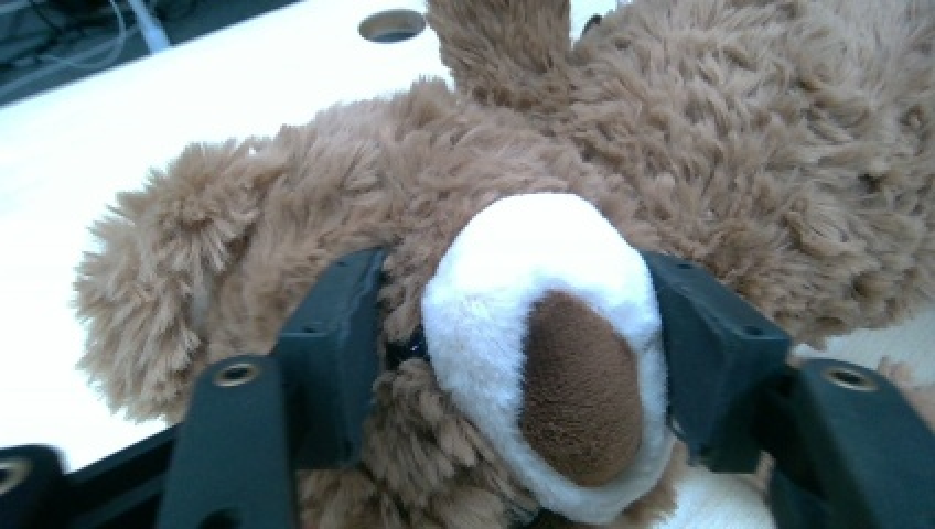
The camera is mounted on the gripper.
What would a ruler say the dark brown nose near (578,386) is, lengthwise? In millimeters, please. 29 mm.
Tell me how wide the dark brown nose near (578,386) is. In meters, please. 0.019 m.
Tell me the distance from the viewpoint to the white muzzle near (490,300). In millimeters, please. 92 mm.
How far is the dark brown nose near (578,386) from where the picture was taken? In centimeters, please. 7.8 cm.
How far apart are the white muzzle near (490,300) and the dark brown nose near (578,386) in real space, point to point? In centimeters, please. 2.4 cm.
